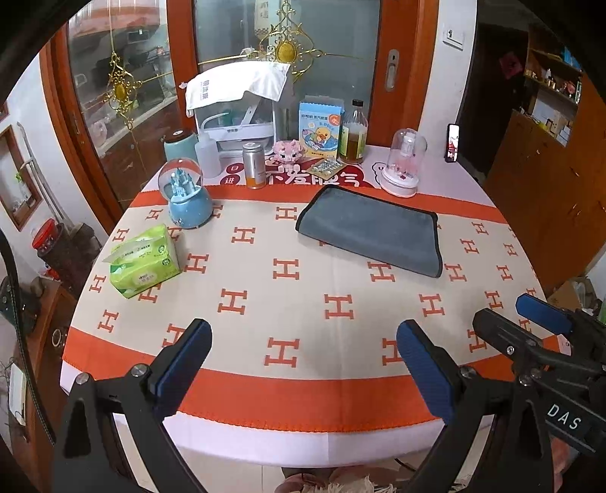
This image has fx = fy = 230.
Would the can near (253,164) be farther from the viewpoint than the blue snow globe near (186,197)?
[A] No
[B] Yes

B

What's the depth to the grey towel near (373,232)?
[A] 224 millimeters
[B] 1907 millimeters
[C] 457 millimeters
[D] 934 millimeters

C

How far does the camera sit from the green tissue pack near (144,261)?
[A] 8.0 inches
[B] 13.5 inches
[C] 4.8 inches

B

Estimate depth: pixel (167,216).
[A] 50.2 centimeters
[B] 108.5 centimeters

A

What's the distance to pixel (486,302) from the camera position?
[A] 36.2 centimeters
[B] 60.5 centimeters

A

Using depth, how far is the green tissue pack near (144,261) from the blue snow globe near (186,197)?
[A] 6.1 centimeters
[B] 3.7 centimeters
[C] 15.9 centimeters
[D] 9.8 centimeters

C

